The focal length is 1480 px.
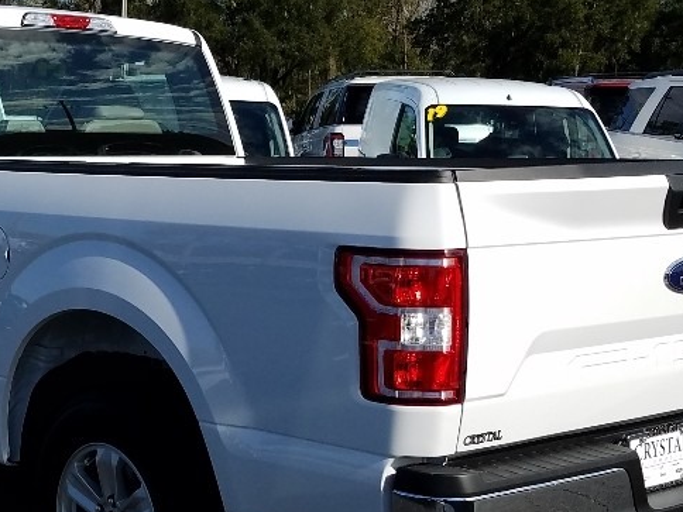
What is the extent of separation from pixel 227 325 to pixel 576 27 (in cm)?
3794

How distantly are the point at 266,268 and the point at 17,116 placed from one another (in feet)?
7.67

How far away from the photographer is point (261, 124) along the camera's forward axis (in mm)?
13619

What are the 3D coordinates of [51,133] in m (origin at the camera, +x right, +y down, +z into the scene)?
(-1.14, -0.48, 5.77)

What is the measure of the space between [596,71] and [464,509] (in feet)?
126

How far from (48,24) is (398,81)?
704 centimetres

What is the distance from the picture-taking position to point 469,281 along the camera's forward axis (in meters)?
3.55

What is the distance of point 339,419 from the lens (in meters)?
3.63

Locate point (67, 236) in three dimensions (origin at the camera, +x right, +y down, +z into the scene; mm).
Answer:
(-811, -59, 4330)

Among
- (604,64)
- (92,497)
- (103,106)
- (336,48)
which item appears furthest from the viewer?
(336,48)

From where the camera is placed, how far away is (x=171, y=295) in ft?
13.1

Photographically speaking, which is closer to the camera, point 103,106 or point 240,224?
point 240,224

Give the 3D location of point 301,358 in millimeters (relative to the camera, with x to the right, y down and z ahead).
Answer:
(-100, 257, 3677)

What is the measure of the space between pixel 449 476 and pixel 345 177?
775 millimetres

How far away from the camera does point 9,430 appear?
4.69 meters

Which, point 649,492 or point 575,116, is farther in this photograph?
point 575,116

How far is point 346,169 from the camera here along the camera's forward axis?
3729mm

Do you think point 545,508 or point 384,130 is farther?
point 384,130

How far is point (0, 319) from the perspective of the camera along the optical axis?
456cm

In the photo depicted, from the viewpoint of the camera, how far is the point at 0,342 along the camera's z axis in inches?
180

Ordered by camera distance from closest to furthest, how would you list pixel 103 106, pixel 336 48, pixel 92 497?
pixel 92 497, pixel 103 106, pixel 336 48

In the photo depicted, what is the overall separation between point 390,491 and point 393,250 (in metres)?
0.58

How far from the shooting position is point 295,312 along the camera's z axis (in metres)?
3.68
